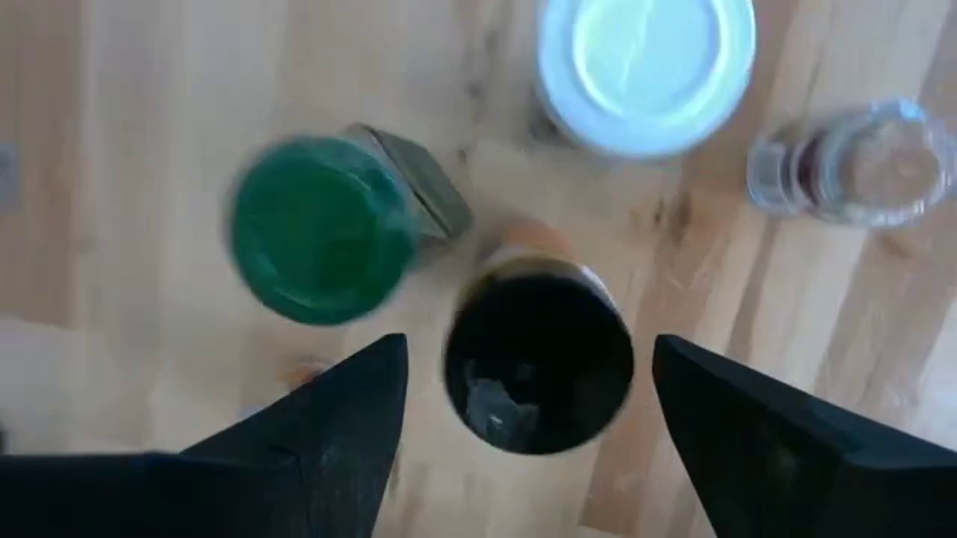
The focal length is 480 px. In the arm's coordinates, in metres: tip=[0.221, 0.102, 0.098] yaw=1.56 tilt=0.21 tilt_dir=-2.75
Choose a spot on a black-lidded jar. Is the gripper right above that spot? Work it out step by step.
Black-lidded jar: pixel (539, 366)
Going straight down, the gripper lands at: (534, 352)
Error right in the picture ≈ 0.001 m
Error up in the picture ≈ -0.003 m
Picture right, in the arm's axes = (cos(yaw), sin(yaw)) = (cos(1.56), sin(1.56)) = (0.011, 1.000)
Picture up, in the arm's axes = (-sin(yaw), cos(yaw)) = (-1.000, 0.011)
Move = error right × picture right + error up × picture up = 0.001 × (0.011, 1.000) + (-0.003) × (-1.000, 0.011) = (0.003, 0.001) m
New position = tip + move = (0.221, 0.102) + (0.003, 0.001) = (0.224, 0.103) m
Length of the move = √(0.003² + 0.001²) = 0.003 m
Lined up (within 0.02 m)? 0.003 < 0.02, so yes
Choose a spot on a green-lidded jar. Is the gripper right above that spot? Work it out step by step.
Green-lidded jar: pixel (322, 224)
Going straight down, the gripper lands at: (534, 352)
Error right in the picture ≈ -0.048 m
Error up in the picture ≈ 0.027 m
Picture right, in the arm's axes = (cos(yaw), sin(yaw)) = (cos(1.56), sin(1.56)) = (0.011, 1.000)
Picture up, in the arm's axes = (-sin(yaw), cos(yaw)) = (-1.000, 0.011)
Move = error right × picture right + error up × picture up = -0.048 × (0.011, 1.000) + 0.027 × (-1.000, 0.011) = (-0.028, -0.048) m
New position = tip + move = (0.221, 0.102) + (-0.028, -0.048) = (0.193, 0.054) m
Length of the move = √((-0.028)² + (-0.048)²) = 0.056 m
Lined up (within 0.02 m)? 0.056 ≥ 0.02, so no
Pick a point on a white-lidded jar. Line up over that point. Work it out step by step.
White-lidded jar: pixel (646, 67)
Going straight down, the gripper lands at: (534, 352)
Error right in the picture ≈ 0.022 m
Error up in the picture ≈ 0.062 m
Picture right, in the arm's axes = (cos(yaw), sin(yaw)) = (cos(1.56), sin(1.56)) = (0.011, 1.000)
Picture up, in the arm's axes = (-sin(yaw), cos(yaw)) = (-1.000, 0.011)
Move = error right × picture right + error up × picture up = 0.022 × (0.011, 1.000) + 0.062 × (-1.000, 0.011) = (-0.062, 0.023) m
New position = tip + move = (0.221, 0.102) + (-0.062, 0.023) = (0.159, 0.125) m
Length of the move = √((-0.062)² + 0.023²) = 0.066 m
Already lined up (within 0.02 m)? 0.066 ≥ 0.02, so no
